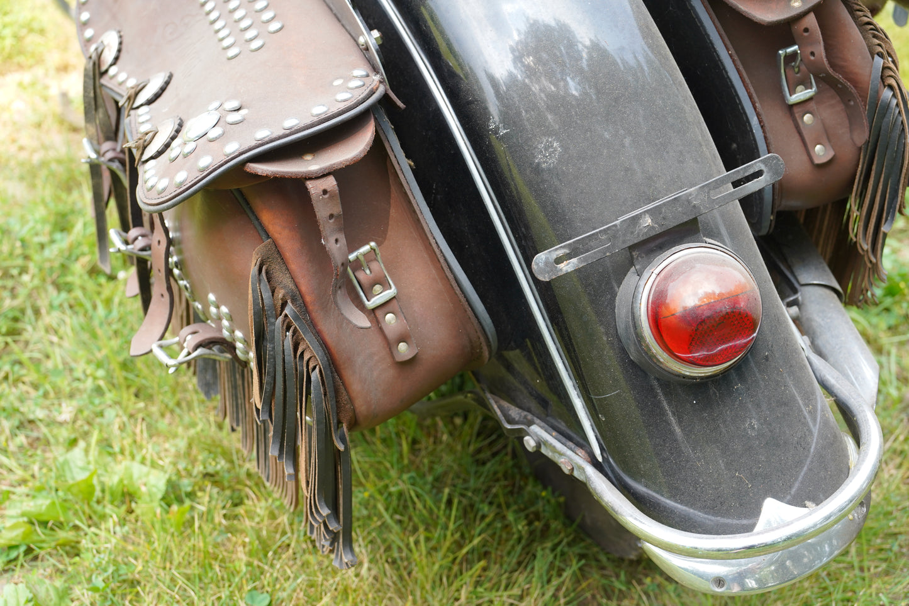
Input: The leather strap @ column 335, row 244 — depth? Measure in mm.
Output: I'd estimate 857 mm.
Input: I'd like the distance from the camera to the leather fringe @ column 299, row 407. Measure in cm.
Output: It's 92.0 cm away.
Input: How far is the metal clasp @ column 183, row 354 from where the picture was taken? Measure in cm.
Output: Estimated at 97.6 cm.
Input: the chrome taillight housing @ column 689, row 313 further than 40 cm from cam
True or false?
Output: True
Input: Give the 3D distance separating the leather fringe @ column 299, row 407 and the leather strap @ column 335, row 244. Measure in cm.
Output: Just about 14.7 cm.
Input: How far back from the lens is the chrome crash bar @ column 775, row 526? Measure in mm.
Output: It's about 841 mm away.
